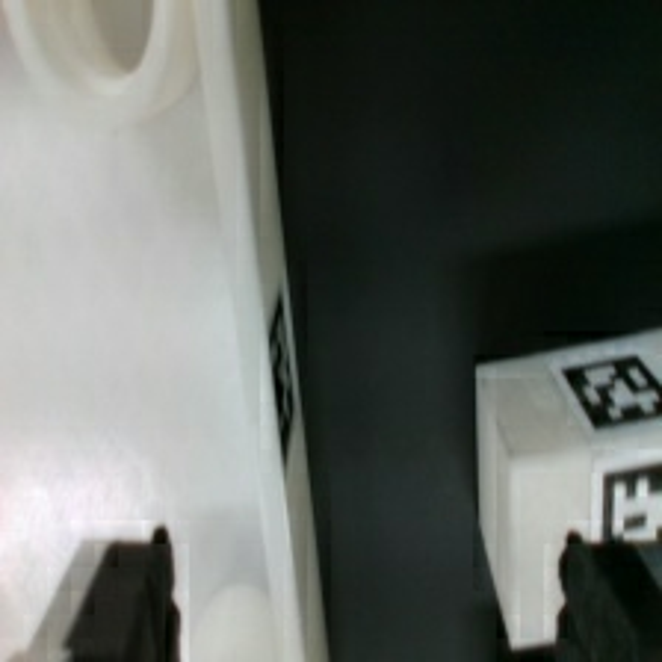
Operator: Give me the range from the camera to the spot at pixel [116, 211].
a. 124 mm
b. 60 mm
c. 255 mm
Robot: a
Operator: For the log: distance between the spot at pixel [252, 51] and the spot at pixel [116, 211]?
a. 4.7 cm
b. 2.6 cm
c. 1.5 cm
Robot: a
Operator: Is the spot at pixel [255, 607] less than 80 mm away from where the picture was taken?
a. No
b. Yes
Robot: a
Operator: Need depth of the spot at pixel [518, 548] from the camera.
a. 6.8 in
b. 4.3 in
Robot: b
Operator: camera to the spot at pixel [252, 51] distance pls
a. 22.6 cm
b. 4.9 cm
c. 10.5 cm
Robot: c
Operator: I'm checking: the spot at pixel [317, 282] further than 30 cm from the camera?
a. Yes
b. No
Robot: b
